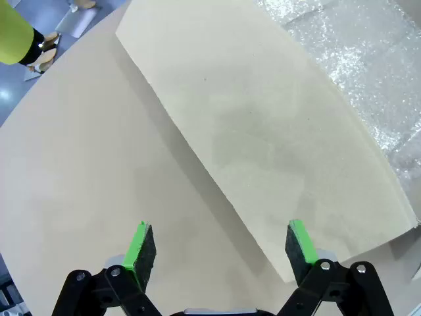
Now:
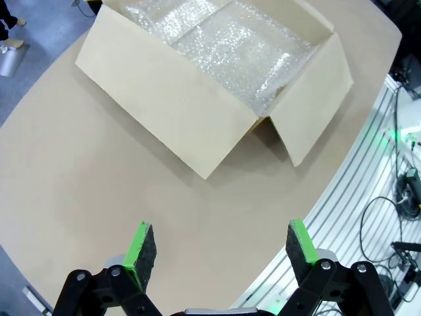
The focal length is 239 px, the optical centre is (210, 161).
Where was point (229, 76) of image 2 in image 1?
[363, 107]
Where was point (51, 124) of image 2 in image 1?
[69, 119]
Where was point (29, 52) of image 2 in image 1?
[99, 14]
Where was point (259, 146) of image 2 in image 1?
hidden
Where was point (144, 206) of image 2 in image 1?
[179, 284]
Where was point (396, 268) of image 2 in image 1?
out of view
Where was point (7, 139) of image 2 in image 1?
[17, 126]
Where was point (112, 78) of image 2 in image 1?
[164, 68]
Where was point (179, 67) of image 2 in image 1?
[298, 77]
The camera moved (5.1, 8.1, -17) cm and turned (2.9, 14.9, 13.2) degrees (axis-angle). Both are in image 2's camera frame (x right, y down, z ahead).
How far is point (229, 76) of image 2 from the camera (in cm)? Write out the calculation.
Same point in image 1: (363, 107)
Lens distortion: too large to triangulate
Depth ≈ 41.8 cm
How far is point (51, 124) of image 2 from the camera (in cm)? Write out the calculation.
Same point in image 1: (69, 119)
Lens distortion: too large to triangulate
Depth ≈ 38.8 cm
